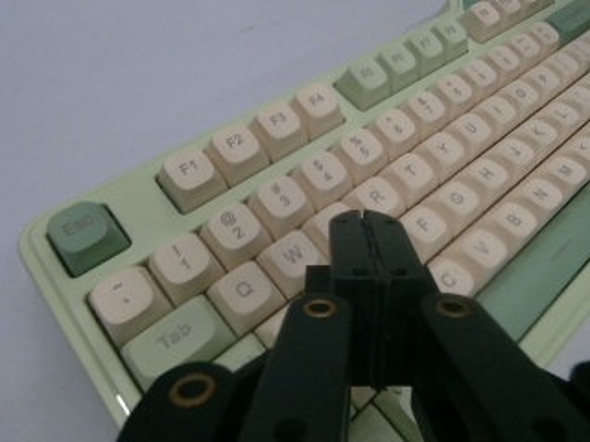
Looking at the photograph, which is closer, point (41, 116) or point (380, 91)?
point (380, 91)

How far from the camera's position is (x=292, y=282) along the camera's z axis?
0.12 m

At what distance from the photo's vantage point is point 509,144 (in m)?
0.16

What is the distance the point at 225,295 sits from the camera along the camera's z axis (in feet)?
0.39

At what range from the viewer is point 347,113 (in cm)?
16.8

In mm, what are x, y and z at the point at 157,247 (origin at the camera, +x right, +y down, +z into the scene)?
(-44, 9, 132)

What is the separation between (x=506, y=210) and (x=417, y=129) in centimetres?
4.7

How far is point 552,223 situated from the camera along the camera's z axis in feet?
0.47

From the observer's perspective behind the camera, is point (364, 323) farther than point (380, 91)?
No

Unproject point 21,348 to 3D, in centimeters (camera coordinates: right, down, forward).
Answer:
(-9.4, 4.4, 14.2)

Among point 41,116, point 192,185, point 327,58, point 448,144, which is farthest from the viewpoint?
point 327,58

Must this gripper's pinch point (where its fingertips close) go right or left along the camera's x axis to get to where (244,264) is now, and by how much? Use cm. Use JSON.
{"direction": "left", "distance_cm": 3.2}

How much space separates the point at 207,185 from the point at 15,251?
3.41 inches

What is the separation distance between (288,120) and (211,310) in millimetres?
75

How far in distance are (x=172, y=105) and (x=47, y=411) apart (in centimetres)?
14.3

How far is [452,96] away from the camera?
0.17 m

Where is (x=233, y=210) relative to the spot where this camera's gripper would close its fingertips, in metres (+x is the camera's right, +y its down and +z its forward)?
(-0.036, -0.011, 0.019)

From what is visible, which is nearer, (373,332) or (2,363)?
(373,332)

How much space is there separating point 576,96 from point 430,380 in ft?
0.58

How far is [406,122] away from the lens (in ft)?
0.52

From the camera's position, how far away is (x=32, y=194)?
6.97 inches

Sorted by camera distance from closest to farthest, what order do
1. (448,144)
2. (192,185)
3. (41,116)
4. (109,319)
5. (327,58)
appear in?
1. (109,319)
2. (192,185)
3. (448,144)
4. (41,116)
5. (327,58)

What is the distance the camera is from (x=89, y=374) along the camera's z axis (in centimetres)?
11.3

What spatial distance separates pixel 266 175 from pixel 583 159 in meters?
0.13

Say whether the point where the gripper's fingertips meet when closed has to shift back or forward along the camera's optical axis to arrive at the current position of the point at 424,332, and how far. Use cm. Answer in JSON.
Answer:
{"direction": "back", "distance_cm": 4.7}

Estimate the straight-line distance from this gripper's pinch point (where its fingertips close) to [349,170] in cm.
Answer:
4.4

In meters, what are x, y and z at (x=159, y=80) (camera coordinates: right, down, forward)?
(-0.072, -0.076, 0.219)
